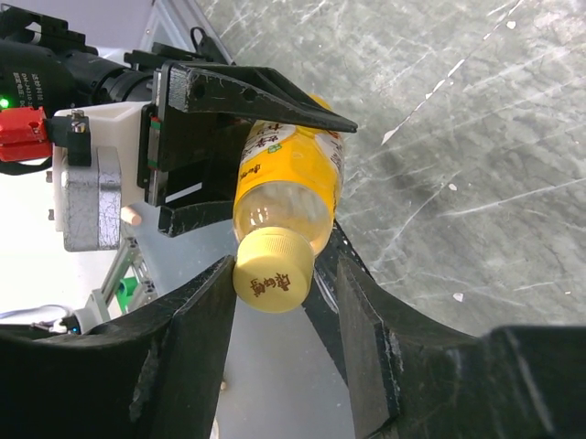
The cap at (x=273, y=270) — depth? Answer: 130 millimetres
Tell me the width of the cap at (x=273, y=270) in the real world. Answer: 28 millimetres
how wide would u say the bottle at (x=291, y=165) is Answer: 47 millimetres
